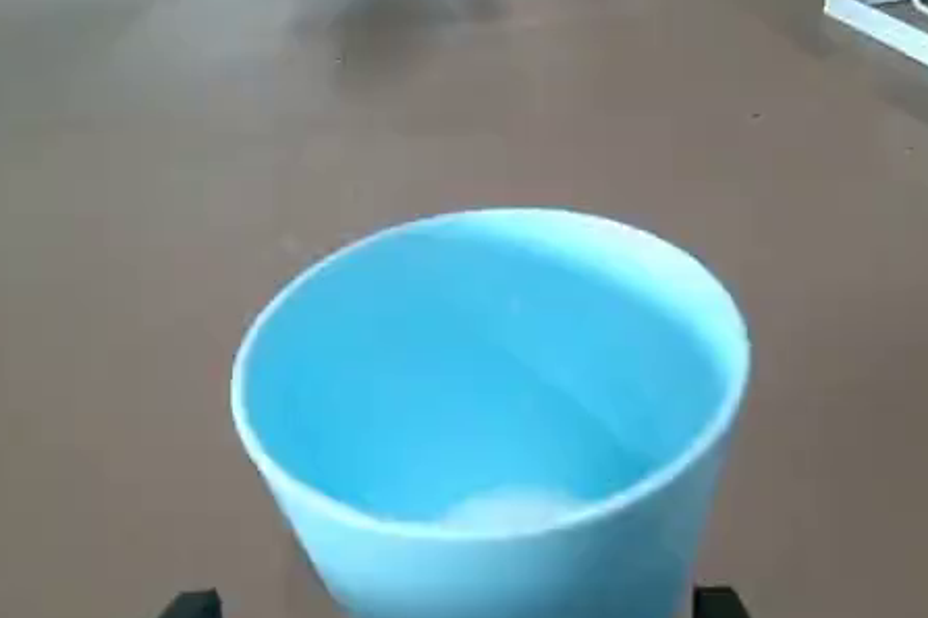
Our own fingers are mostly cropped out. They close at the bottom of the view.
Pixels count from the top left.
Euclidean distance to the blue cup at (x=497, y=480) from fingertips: 3 cm
